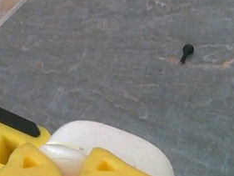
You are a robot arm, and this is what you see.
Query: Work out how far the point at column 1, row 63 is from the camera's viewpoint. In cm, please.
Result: 61.5 cm
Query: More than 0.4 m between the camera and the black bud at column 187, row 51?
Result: Yes
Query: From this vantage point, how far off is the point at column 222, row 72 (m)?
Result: 0.475 m
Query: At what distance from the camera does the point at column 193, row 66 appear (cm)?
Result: 49.2 cm
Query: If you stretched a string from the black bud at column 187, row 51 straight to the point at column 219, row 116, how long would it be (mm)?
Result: 111 mm
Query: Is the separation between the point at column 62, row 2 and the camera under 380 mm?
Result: No
